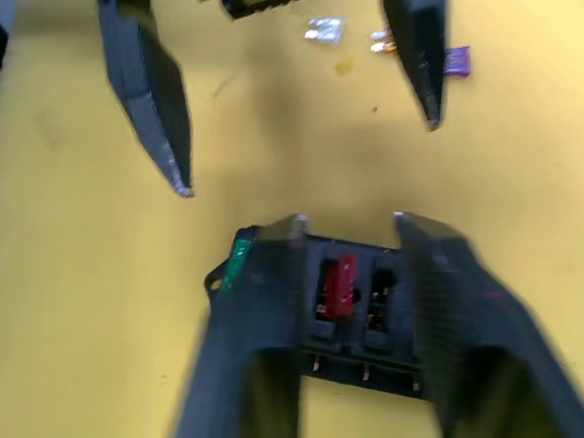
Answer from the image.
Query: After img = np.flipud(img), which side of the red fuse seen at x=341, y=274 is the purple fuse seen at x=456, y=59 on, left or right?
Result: Right
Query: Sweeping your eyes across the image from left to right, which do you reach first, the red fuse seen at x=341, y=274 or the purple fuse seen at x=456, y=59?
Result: The red fuse
